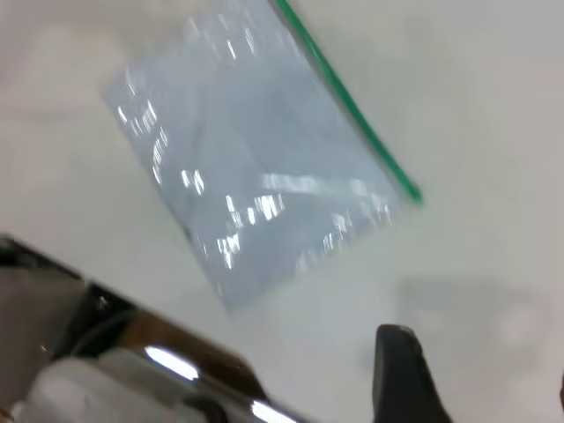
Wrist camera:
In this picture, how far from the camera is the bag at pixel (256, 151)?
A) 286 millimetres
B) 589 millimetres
B)
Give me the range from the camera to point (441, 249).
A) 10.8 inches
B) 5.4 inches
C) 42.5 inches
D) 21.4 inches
D)
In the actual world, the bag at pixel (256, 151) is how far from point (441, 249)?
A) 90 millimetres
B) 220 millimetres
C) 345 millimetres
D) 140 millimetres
B)
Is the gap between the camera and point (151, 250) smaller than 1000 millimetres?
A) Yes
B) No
A)
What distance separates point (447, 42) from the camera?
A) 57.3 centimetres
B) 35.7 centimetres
A)
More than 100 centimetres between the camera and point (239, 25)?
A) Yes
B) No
B)
